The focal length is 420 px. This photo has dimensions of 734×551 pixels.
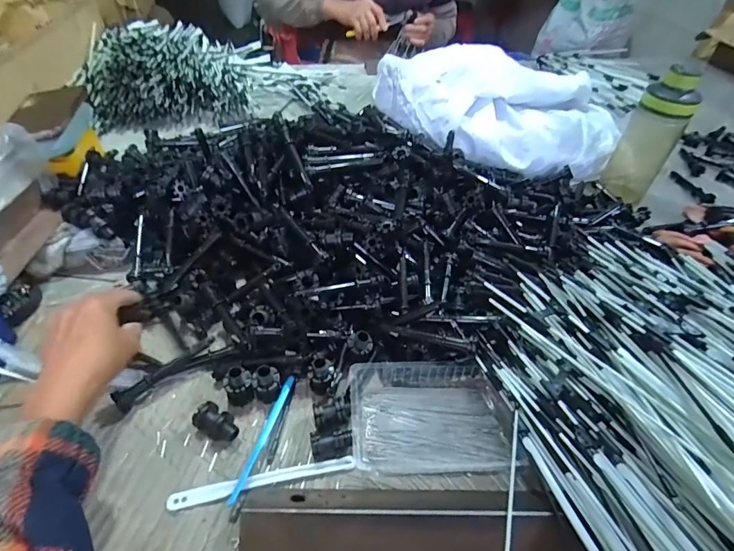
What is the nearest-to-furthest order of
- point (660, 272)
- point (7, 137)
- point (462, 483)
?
point (462, 483), point (660, 272), point (7, 137)

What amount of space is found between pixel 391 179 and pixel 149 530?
429 mm

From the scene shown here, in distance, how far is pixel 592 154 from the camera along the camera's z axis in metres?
0.65

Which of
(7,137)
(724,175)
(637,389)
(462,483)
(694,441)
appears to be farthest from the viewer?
(724,175)

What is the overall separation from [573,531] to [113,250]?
0.53 metres

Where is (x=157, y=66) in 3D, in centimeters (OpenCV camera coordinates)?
(-38.6, -38.6, 76.6)

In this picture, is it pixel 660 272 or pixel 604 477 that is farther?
pixel 660 272

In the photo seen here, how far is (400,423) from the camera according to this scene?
1.207ft

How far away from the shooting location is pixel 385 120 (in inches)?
23.23

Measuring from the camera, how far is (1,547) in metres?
0.21

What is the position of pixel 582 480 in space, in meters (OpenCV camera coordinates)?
(0.153, 0.145, 0.294)

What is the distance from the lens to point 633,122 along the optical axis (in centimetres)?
66.6

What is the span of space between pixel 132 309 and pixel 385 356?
0.864 ft

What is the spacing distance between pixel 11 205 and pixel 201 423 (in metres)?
0.38

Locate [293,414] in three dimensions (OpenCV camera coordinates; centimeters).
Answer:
(-6.6, 12.5, 37.1)

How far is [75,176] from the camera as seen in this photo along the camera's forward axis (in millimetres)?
578

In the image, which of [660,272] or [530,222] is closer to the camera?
[660,272]

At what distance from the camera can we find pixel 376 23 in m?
1.19

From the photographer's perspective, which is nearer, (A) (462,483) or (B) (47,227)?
(A) (462,483)

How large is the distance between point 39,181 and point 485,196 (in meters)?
0.57

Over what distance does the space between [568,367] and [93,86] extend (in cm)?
89.5

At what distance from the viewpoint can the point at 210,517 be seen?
308 mm

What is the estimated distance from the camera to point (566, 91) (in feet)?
2.23
